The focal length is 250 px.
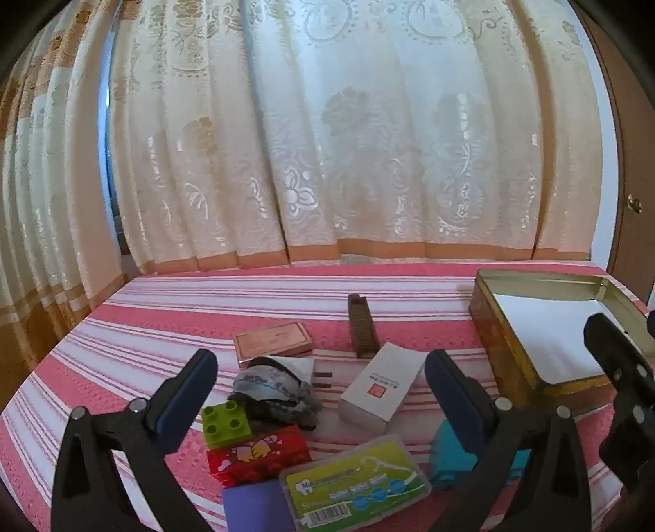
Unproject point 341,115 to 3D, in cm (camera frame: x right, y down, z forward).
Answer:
(3.4, -26.5, 34.1)

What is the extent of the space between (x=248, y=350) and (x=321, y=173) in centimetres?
28.9

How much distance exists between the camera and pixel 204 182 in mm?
393

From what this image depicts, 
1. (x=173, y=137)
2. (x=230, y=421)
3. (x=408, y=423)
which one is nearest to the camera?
(x=230, y=421)

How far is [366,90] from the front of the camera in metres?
0.297

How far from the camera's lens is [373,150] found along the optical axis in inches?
13.64

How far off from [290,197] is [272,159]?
6.8 cm

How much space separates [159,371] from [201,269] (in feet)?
0.936

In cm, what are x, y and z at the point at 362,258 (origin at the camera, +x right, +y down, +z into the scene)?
(7.8, -3.8, 45.1)

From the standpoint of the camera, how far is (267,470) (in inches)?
4.54

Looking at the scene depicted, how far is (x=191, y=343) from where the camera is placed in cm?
26.7

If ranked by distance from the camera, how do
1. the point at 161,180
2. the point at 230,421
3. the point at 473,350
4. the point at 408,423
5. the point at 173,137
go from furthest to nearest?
the point at 161,180
the point at 173,137
the point at 473,350
the point at 408,423
the point at 230,421

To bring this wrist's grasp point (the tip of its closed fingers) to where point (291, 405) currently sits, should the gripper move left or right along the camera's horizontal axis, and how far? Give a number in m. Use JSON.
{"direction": "left", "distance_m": 0.019}

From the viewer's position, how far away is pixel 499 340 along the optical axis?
183 mm

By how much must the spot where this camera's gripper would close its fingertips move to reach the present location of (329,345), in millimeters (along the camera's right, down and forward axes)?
(10, 34, 125)

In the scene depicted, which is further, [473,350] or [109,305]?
[109,305]

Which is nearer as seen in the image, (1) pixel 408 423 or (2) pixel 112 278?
(1) pixel 408 423

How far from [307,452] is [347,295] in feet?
0.789

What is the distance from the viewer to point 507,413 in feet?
0.176

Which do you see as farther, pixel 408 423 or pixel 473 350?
pixel 473 350

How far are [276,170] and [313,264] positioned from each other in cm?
17.5

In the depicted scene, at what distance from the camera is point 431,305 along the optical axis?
30.5 cm

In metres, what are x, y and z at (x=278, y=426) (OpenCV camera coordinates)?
(-0.031, 0.110, 0.163)

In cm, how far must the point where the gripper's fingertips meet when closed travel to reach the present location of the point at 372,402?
6.8

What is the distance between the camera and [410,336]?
0.833 feet

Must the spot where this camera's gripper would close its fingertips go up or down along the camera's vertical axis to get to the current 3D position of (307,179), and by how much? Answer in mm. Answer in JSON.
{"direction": "up", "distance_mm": 189}

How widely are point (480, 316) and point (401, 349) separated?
0.116 m
